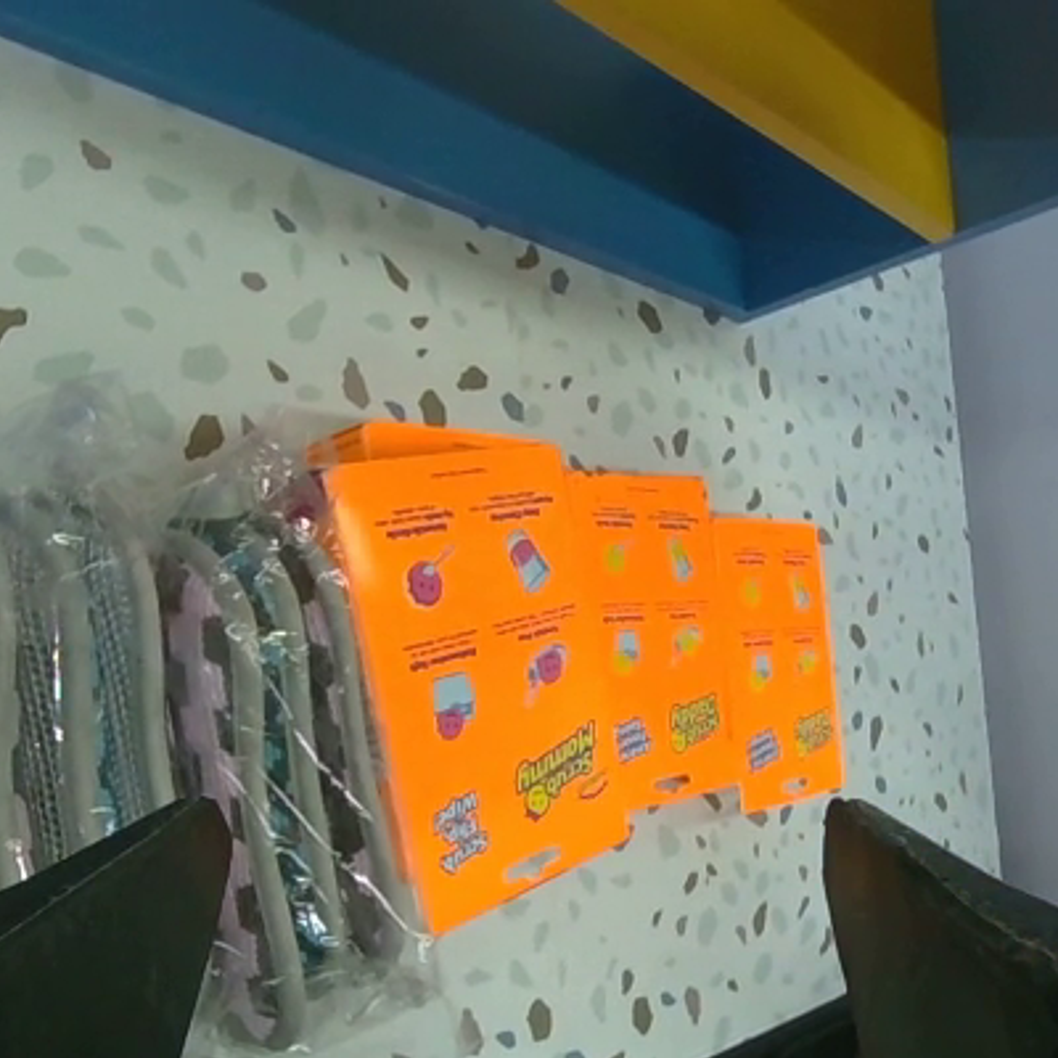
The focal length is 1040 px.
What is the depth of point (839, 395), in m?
0.72
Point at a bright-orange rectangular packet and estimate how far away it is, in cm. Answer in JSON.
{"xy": [646, 527], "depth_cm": 48.1}
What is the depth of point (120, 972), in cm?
11.2
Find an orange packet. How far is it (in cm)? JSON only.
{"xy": [464, 567], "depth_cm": 34.3}
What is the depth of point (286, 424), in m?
0.40
